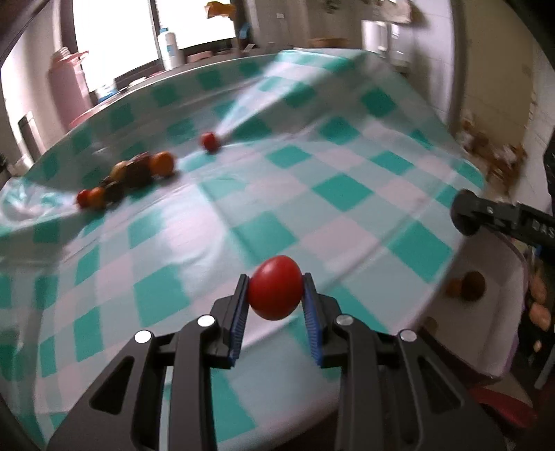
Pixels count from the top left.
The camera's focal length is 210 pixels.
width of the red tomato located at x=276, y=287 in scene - 3 cm.
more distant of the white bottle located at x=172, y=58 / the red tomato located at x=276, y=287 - The white bottle.
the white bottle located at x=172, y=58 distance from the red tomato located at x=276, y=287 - 117 cm.
